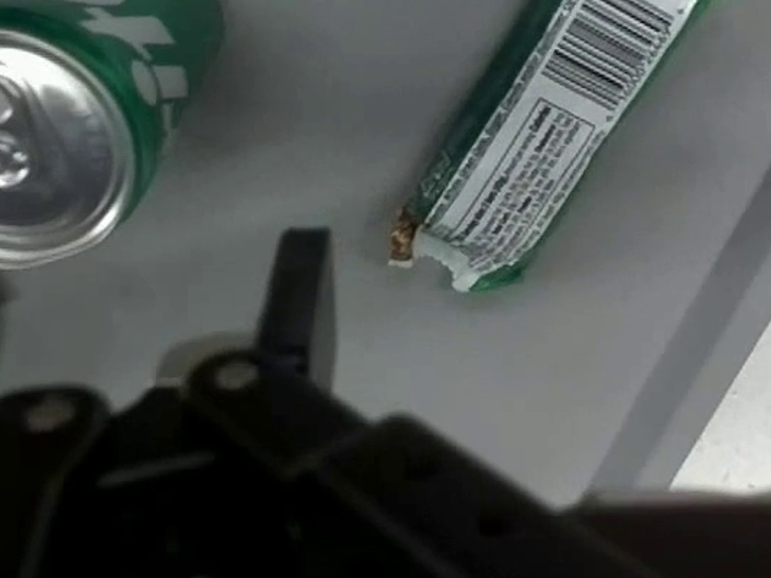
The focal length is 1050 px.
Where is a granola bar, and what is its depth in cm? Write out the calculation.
Location: (562, 100)
Edges: (491, 64), (608, 133)
Span in the image = sqrt((608 - 491)^2 + (133 - 64)^2) = 136 px
Actual span: about 3.9 cm
Depth = focal length * actual span / span in the image = 1050 * 3.9 / 136 = 30.1 cm
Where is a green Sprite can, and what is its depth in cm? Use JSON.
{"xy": [100, 28], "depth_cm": 22.5}
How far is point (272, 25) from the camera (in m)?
0.32
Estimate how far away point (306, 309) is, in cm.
13.0
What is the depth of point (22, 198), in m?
0.22
